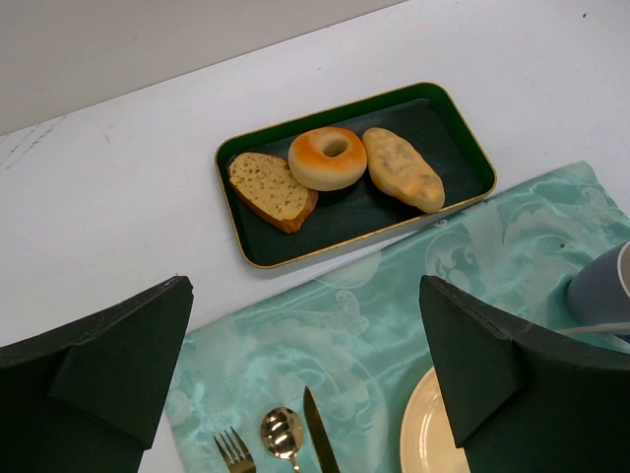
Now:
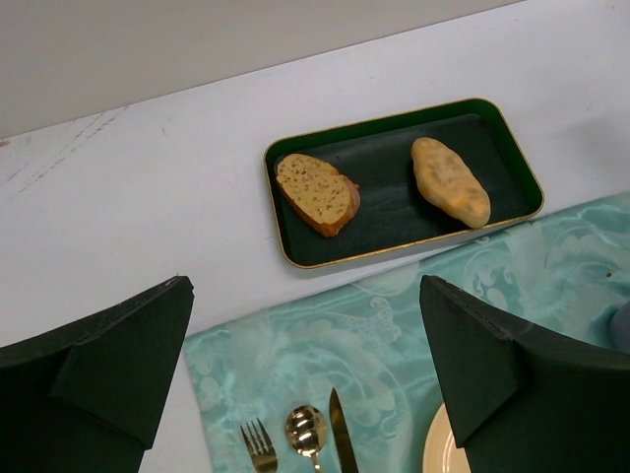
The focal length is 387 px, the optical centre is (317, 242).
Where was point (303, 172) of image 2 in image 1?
[257, 171]
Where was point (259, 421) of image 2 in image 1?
[233, 429]
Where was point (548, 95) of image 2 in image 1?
[493, 74]
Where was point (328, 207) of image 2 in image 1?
[286, 203]
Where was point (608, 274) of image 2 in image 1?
[562, 245]
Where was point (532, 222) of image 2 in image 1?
[486, 201]
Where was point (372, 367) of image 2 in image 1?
[343, 360]
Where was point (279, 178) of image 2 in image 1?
[232, 180]
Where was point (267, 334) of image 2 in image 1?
[234, 339]
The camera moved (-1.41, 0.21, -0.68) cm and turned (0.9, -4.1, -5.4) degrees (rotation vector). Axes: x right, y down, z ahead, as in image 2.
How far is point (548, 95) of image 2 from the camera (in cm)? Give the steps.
In image 1: (493, 74)
Lens distortion: small
Corrected for the turn = (493, 74) rotated by (-0.9, 4.1, 5.4) degrees = (542, 94)
Disparity in x = 542 − 548 = -6 px, too small to triangulate
Depth by eye ≈ 52.9 cm
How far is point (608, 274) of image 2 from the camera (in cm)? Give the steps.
In image 1: (562, 245)
Lens distortion: small
Corrected for the turn = (562, 245) rotated by (-0.9, 4.1, 5.4) degrees = (601, 277)
Disparity in x = 601 − 608 = -7 px, too small to triangulate
Depth by eye ≈ 42.3 cm
